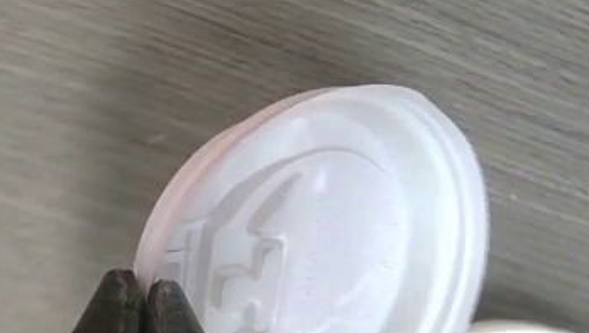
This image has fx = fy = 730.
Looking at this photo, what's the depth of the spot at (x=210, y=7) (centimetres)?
The depth is 19.4 centimetres.
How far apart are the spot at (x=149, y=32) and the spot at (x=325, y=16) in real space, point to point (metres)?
The distance is about 0.047 metres.
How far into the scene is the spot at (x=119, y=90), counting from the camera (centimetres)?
Close to 19.3 centimetres.
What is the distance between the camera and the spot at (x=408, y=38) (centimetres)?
It's about 20.6 centimetres away.
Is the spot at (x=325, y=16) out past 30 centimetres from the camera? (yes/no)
No
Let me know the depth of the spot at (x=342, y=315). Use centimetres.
Estimated at 17.5 centimetres.
